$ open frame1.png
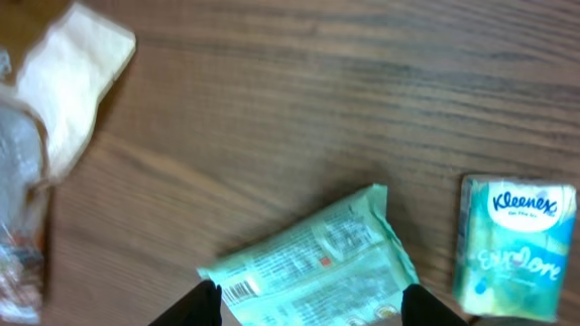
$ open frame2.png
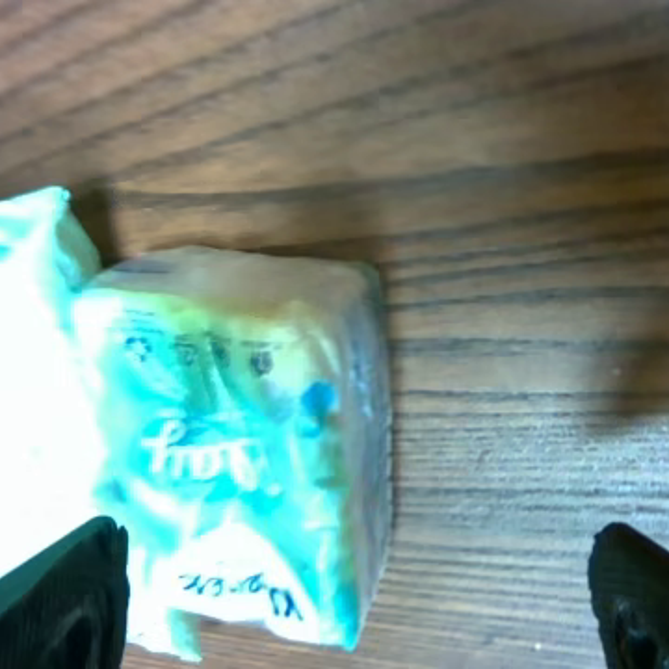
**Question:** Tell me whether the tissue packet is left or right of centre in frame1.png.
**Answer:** right

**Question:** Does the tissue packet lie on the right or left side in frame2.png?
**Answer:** left

